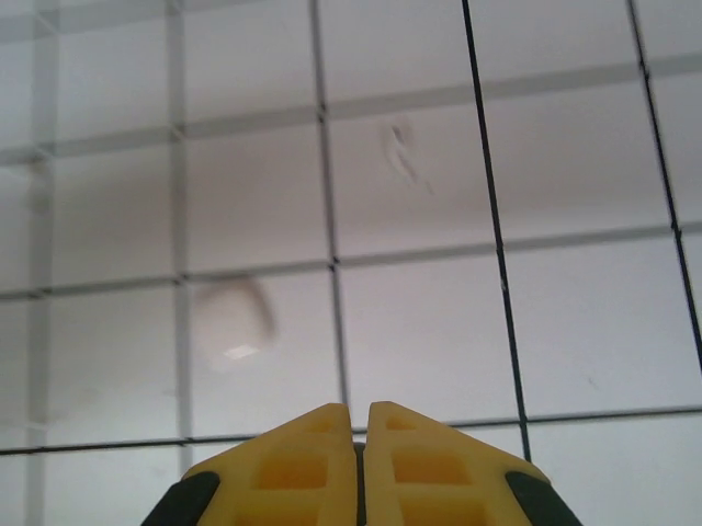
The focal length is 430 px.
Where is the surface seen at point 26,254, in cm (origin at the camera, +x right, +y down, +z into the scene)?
(-22.1, -0.9, 29.2)

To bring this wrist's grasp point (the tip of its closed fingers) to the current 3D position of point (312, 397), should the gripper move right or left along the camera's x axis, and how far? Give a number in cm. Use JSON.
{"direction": "left", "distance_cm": 2.5}

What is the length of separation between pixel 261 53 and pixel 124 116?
4.14 inches

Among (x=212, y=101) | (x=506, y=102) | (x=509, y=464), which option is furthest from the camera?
(x=212, y=101)

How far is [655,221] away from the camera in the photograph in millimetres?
249

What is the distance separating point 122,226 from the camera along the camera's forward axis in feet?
0.94

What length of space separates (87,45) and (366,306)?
27.6 centimetres

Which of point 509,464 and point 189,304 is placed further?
point 189,304

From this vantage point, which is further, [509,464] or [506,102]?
[506,102]

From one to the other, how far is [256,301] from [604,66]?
260mm

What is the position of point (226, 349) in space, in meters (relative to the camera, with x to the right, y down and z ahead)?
(-0.077, 0.050, 0.267)

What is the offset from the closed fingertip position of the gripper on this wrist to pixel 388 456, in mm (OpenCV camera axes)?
(4, -5, -25)

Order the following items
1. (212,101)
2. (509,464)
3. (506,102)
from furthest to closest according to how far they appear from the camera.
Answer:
(212,101), (506,102), (509,464)

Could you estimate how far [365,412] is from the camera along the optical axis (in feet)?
0.27

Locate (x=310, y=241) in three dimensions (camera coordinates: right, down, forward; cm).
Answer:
(-2.5, -1.6, 27.1)

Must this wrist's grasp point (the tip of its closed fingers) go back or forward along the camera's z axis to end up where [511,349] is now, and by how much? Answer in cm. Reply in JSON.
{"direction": "forward", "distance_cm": 15.5}

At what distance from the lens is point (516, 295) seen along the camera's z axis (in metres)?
0.25

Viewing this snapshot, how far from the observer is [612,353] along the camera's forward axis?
0.24 meters

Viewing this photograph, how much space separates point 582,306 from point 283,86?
0.23 meters

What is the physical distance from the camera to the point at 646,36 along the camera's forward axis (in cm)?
26.4

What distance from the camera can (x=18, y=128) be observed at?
30.7 cm

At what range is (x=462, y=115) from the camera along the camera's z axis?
0.27 meters

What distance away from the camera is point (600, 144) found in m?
0.26

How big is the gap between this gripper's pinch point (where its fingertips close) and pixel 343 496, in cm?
3.6

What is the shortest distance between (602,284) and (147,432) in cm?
28.6

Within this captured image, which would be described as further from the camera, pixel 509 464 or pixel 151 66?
pixel 151 66

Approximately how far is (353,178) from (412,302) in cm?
8.6
